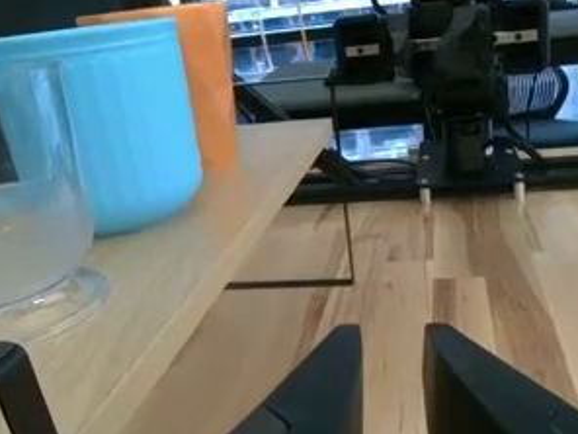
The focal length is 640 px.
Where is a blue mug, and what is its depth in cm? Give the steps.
Position in the image: (122, 65)
Edges: (78, 30), (115, 234)
Span in the image = √((115 − 78)² + (234 − 30)²) = 207 px
True span ≈ 8.8 cm
Depth = focal length × true span ÷ span in the image = 640 × 8.8 ÷ 207 = 27.2 cm
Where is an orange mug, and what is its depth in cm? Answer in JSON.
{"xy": [200, 16], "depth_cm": 35.9}
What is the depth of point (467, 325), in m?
0.47
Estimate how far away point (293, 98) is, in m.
1.18
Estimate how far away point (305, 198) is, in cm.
78.0
